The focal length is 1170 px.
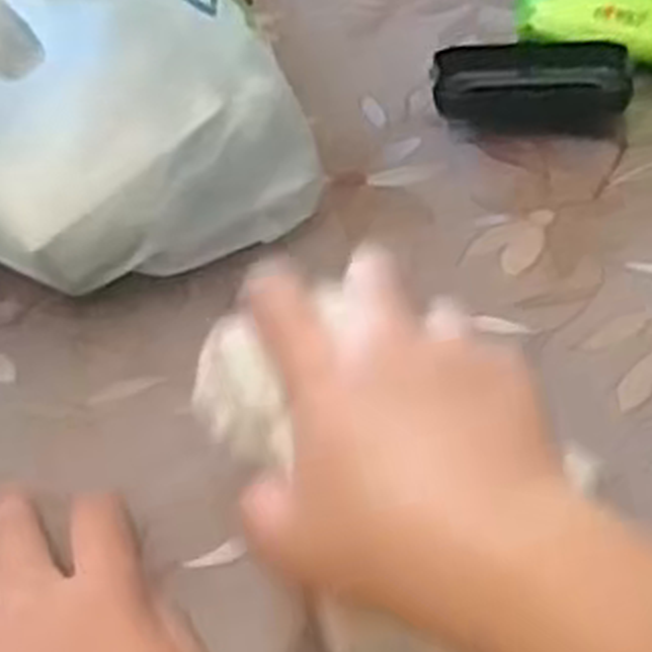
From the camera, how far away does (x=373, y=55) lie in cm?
72.6

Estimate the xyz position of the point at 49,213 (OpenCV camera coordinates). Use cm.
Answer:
(-12.5, -5.1, 56.6)

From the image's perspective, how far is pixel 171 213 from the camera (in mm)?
578

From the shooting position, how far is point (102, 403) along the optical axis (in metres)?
0.560

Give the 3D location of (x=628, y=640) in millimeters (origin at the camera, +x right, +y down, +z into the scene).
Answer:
(86, 90, 323)

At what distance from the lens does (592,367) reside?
52.6 centimetres

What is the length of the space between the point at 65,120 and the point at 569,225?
0.806 ft

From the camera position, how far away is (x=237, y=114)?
58.7 cm

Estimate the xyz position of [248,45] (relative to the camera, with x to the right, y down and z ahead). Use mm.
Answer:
(-36, -136, 588)

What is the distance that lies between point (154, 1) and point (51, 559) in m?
0.254

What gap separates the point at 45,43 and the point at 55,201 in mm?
80

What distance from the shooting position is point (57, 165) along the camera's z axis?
55.1 centimetres

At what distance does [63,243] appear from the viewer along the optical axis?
1.890ft

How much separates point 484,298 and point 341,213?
0.101m

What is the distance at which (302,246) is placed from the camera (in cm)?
60.9

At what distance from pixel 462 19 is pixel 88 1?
0.296 meters

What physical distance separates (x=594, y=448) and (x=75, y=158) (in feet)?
0.869

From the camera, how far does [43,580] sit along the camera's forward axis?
44.5 cm
